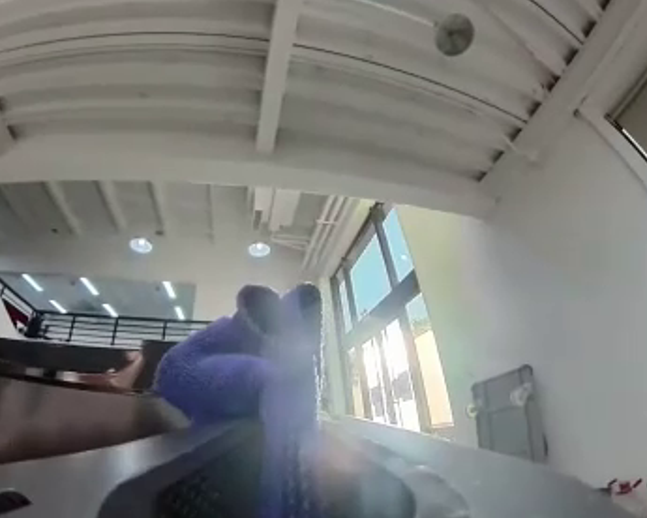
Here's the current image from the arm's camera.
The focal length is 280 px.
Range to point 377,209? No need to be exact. ~509 centimetres
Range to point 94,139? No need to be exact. ~146 centimetres
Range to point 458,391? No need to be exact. ~249 centimetres
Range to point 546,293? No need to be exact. ~182 centimetres
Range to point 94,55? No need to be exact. ~111 centimetres
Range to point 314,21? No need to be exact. ~128 centimetres
